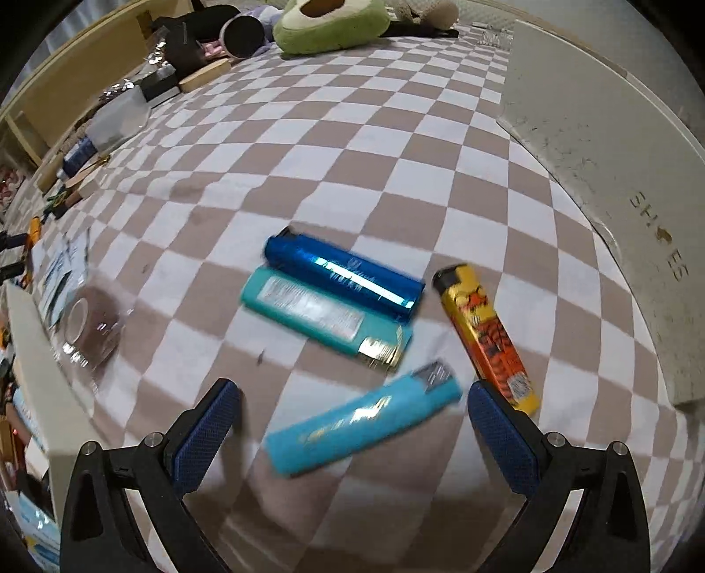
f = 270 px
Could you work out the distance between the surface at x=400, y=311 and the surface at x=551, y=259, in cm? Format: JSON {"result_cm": 11}
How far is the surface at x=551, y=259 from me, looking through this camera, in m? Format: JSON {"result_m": 0.13}
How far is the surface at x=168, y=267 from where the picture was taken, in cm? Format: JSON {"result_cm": 14}
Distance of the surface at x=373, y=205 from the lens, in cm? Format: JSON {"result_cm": 15}
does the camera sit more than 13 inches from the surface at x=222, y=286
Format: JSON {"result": false}
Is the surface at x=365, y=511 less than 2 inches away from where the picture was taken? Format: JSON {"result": false}
